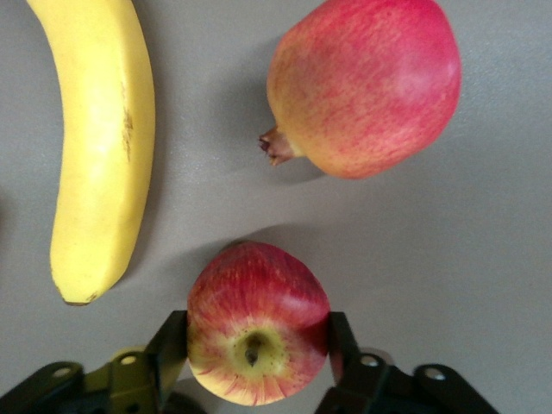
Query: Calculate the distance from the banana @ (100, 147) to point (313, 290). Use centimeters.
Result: ~11.3 cm
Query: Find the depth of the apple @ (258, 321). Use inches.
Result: ~5.4 in
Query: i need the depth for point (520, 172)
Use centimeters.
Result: ~19.3 cm
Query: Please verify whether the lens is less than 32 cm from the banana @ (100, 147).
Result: yes
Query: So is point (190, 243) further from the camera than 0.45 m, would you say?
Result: no
